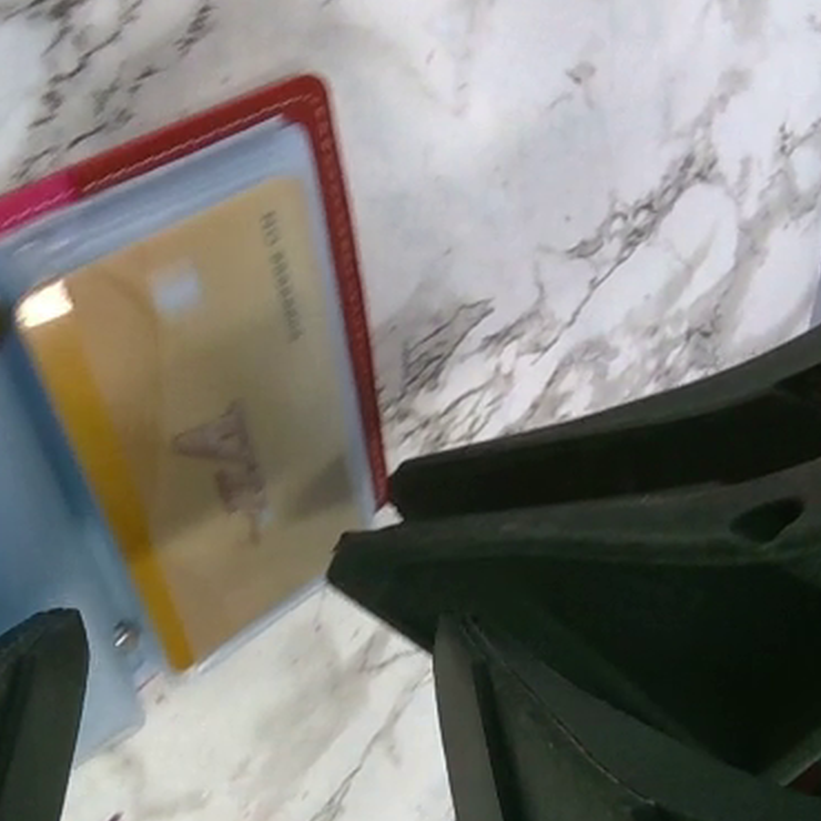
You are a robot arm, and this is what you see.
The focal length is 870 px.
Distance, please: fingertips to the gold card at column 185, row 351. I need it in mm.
52
